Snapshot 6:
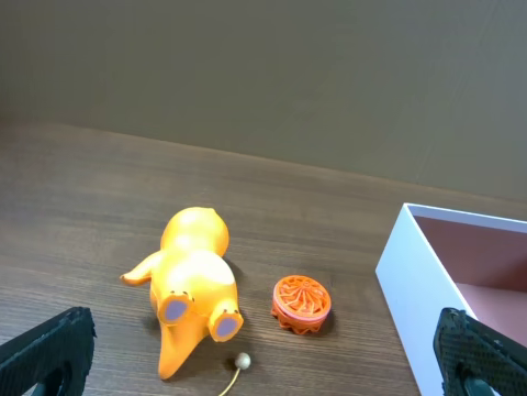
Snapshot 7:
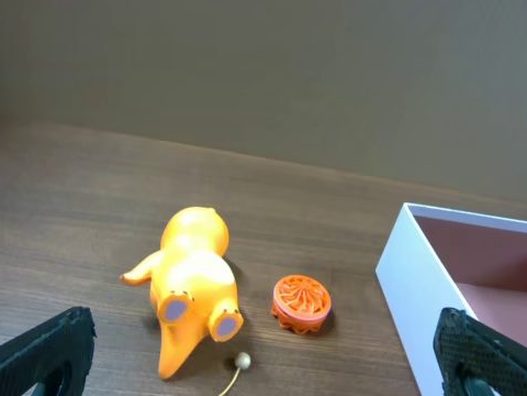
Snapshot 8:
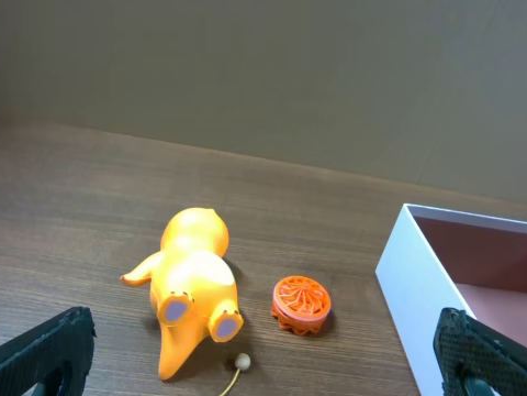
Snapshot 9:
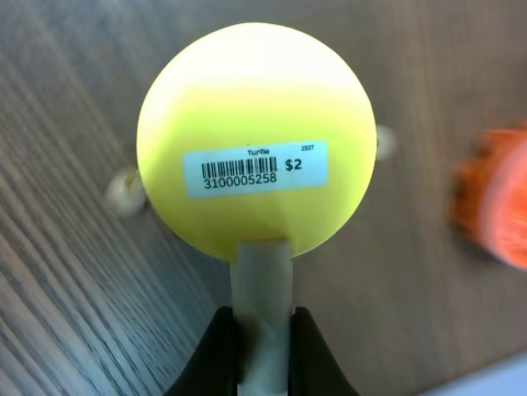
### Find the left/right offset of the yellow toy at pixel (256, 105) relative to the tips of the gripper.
left: 1mm

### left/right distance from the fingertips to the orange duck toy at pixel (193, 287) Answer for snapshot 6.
left: 49mm

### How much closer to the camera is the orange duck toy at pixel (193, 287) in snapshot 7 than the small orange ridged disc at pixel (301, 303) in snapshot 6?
66mm

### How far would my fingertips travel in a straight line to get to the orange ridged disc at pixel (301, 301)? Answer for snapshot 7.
224mm

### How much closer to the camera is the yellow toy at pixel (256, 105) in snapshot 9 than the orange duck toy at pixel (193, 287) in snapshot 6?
169mm

